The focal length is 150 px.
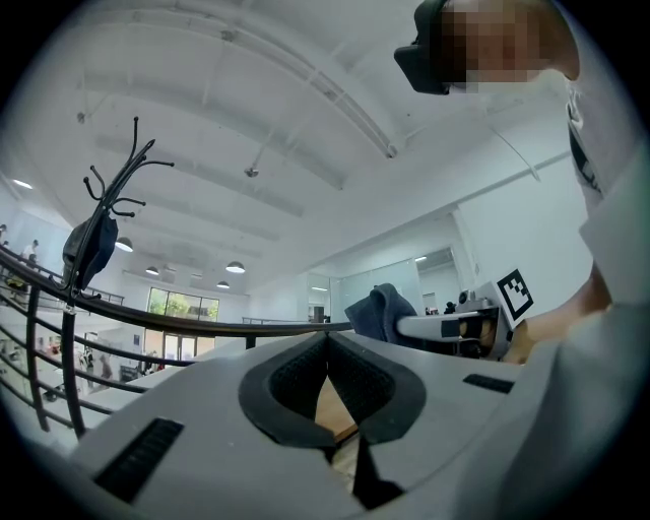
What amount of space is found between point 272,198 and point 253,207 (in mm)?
748

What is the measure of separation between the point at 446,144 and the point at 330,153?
262.6cm

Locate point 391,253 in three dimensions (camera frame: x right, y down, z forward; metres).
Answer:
(2.355, -0.235, 5.404)

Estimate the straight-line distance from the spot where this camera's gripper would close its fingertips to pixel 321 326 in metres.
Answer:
1.380

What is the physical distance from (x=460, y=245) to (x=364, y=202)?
3.535 metres

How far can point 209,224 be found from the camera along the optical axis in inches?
184.74

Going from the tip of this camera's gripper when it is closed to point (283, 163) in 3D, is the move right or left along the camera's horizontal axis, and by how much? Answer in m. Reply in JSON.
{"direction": "left", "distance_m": 1.082}

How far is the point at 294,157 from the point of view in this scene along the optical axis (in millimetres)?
3156

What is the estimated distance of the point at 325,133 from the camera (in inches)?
109.49

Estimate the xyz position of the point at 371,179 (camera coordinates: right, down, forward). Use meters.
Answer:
(1.110, -2.060, 3.569)

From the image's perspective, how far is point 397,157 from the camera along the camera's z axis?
10.202 feet

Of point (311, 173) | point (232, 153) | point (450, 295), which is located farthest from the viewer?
point (450, 295)

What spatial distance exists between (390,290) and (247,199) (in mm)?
5138

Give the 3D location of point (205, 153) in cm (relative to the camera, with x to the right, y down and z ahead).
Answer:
(-292.0, -254.2, 264.4)

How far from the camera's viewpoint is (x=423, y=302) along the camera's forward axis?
4.354 meters

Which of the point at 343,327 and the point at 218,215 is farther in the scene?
the point at 218,215

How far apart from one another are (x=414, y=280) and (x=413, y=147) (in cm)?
397.5

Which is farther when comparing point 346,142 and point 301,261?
point 301,261

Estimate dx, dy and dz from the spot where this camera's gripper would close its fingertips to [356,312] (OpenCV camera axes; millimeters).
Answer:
(32, 19, 93)

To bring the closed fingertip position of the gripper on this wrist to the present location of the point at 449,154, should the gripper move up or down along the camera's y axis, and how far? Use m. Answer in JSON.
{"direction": "up", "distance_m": 2.140}

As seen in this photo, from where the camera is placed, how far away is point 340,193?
13.987ft

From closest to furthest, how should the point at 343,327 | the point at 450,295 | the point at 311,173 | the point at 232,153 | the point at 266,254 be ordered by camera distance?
1. the point at 343,327
2. the point at 232,153
3. the point at 311,173
4. the point at 450,295
5. the point at 266,254

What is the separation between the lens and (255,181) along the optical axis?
12.262ft

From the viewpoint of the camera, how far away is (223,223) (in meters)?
4.794

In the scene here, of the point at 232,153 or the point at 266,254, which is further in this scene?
the point at 266,254

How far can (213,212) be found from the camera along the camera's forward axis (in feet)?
14.398

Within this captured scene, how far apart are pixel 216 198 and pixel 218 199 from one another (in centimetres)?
7.0
